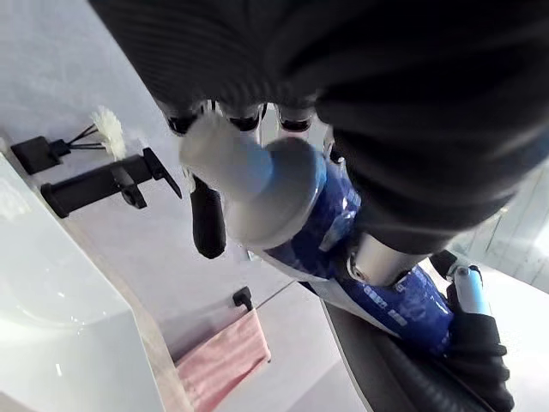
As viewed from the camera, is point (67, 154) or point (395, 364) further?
point (67, 154)

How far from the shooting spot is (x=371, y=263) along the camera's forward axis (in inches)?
3.84

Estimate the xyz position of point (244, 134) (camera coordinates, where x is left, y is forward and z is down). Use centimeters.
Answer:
(1.2, 8.6, -2.8)

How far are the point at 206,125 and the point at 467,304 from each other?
191mm

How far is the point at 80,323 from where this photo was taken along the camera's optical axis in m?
0.404

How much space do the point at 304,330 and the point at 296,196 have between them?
1089mm

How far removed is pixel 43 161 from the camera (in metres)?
0.377

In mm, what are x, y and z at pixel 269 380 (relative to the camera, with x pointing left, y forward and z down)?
(48, 1041, 649)

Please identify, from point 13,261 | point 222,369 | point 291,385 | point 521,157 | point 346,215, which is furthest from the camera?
point 291,385

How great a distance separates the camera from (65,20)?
0.362 meters

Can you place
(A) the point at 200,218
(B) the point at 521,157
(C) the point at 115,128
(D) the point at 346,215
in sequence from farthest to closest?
(C) the point at 115,128
(A) the point at 200,218
(D) the point at 346,215
(B) the point at 521,157

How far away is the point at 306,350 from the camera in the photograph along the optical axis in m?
1.123

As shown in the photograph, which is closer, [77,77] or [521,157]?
[521,157]

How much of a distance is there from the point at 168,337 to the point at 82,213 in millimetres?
420

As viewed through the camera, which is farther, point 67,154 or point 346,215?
point 67,154

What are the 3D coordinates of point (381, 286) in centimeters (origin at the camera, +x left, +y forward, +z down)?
(-4.4, 11.6, 3.1)

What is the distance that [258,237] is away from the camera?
3.83 inches

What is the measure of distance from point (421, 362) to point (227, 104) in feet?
0.473

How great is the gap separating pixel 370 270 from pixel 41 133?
526mm

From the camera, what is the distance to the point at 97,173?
406mm

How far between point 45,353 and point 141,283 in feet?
0.917

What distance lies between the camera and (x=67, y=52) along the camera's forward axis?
378 mm

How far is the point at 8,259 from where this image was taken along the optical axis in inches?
13.03
